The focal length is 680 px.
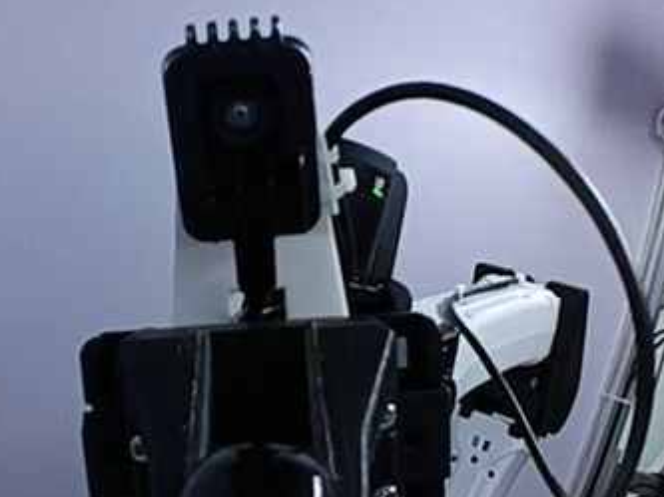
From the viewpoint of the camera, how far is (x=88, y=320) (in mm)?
681

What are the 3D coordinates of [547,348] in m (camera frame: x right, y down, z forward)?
(0.161, 0.072, 0.487)

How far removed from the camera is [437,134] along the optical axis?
2.455 ft

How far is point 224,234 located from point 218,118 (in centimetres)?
3.0

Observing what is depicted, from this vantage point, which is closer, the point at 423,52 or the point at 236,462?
the point at 236,462

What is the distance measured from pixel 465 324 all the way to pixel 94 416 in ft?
0.82

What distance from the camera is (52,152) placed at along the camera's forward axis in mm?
680

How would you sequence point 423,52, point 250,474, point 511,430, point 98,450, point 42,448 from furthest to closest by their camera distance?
1. point 423,52
2. point 42,448
3. point 511,430
4. point 98,450
5. point 250,474

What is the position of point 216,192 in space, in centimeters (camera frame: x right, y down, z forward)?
(-2.8, -1.4, 16.4)

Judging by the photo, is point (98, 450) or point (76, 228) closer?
point (98, 450)

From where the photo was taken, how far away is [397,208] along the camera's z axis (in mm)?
282

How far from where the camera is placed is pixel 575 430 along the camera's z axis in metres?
0.77

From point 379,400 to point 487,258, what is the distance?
24.84 inches

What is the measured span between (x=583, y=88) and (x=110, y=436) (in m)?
0.75

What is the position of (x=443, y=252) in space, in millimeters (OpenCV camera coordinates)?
(123, 4, 746)

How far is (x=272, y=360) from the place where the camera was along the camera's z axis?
0.529ft

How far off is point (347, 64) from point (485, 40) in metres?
0.17

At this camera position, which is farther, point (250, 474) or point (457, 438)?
point (457, 438)

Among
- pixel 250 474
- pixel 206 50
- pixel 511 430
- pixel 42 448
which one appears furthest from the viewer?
pixel 42 448

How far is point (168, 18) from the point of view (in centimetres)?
70.4

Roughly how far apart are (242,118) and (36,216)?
1.950 ft

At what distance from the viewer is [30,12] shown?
2.231 feet

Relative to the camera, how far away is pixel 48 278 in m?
0.68
